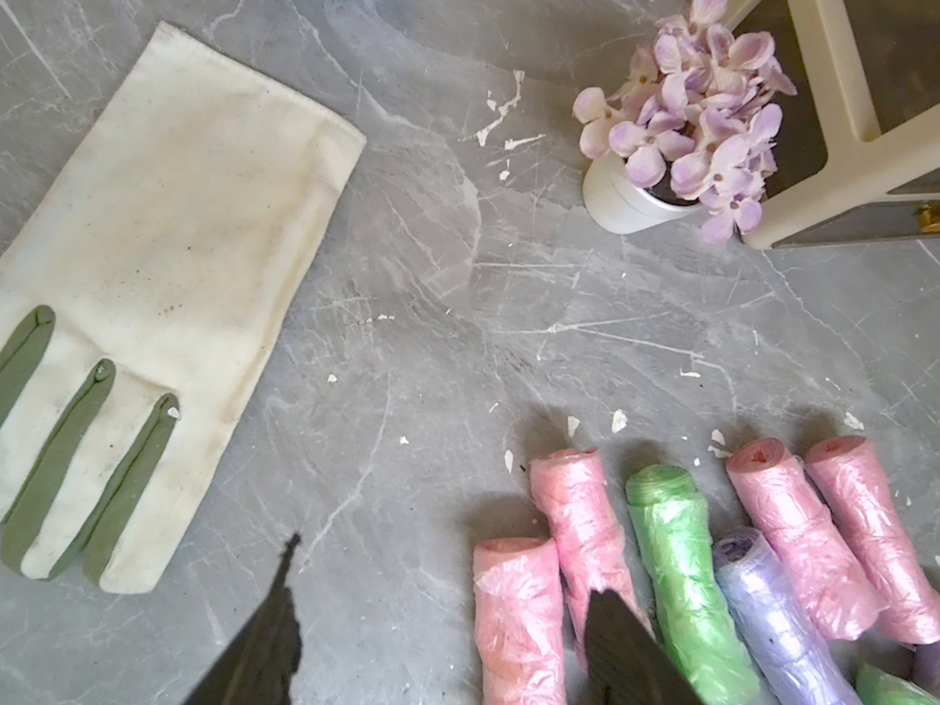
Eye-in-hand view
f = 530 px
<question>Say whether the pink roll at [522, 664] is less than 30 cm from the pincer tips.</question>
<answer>Yep</answer>
